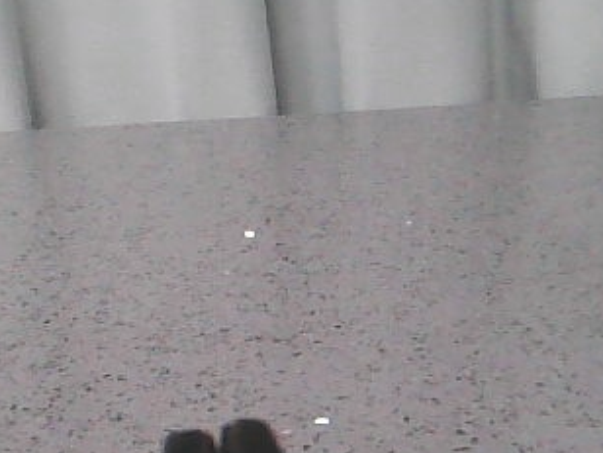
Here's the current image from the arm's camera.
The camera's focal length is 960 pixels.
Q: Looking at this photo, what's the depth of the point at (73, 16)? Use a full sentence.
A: From the lens, the point at (73, 16) is about 25.1 in away.
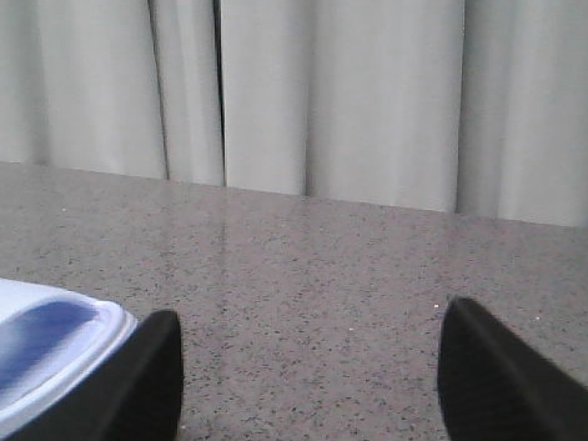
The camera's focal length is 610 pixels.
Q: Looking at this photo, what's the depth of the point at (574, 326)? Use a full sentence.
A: From the lens, the point at (574, 326) is about 17.5 in away.
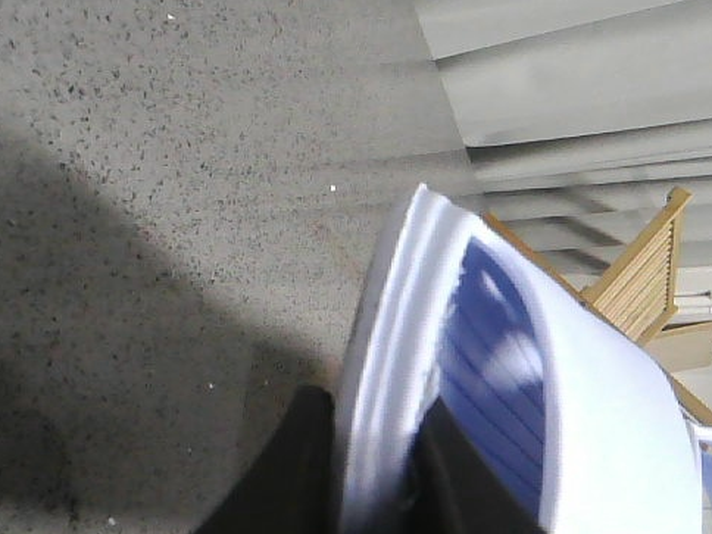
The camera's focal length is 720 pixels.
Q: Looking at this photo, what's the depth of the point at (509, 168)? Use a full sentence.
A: From the lens, the point at (509, 168) is about 40.7 in away.
